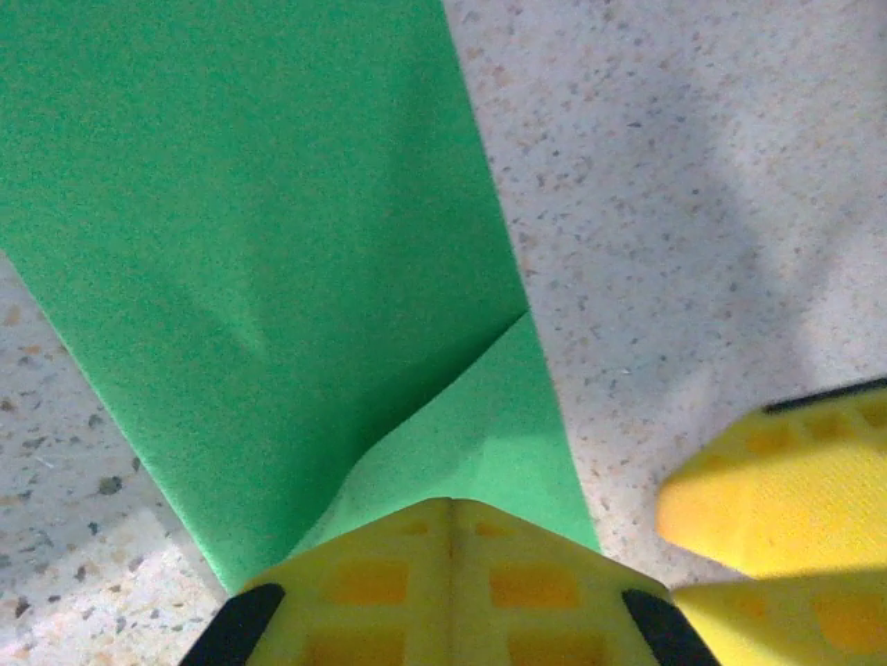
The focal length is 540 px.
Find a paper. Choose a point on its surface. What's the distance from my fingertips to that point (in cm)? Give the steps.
Where the fingertips would meet: at (450, 530), depth ≈ 9.3 cm
Paper: at (251, 222), depth ≈ 10.2 cm
Ahead = object depth - fingertip depth = 10.2 - 9.3 = 0.9 cm
Right of the fingertips ≈ -3.8 cm
Down from the fingertips ≈ -5.5 cm
Straight-line distance = √(ahead² + right² + down²) = √(0.9² + (-3.8)² + (-5.5)²) = 6.7 cm
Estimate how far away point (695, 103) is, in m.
0.173
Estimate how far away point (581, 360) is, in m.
0.160
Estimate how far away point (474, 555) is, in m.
0.071
